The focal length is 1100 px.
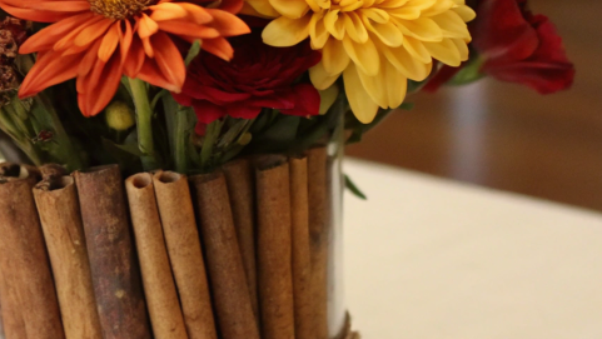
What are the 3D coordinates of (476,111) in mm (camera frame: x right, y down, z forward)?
(494, -165, 3196)

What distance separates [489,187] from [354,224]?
178 centimetres

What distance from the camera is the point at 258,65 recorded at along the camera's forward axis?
370 mm

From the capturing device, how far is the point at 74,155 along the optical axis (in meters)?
0.42

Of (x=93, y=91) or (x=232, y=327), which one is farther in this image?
(x=232, y=327)

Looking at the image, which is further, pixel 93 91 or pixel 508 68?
pixel 508 68

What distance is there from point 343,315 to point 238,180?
0.10 m

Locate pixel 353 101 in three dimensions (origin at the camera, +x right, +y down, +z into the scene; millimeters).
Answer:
(18, -24, 387)

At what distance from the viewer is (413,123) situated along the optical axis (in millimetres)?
3149

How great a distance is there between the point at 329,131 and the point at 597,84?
9.64ft

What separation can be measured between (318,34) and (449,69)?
132 mm

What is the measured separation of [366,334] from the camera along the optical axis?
2.33ft

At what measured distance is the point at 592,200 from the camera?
2480 millimetres

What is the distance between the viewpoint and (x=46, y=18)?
0.34 m

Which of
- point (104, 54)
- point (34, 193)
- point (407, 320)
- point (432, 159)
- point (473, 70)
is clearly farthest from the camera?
point (432, 159)

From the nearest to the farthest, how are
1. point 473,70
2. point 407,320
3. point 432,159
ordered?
point 473,70 < point 407,320 < point 432,159

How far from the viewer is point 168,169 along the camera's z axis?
1.39ft

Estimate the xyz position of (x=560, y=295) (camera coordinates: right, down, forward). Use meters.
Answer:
(0.17, 0.08, 0.74)

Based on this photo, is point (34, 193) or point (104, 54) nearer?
point (104, 54)

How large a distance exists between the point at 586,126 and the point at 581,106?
174 mm

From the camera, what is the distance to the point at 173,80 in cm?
33

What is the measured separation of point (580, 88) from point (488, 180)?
29.1 inches

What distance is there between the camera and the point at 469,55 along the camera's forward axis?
470 mm
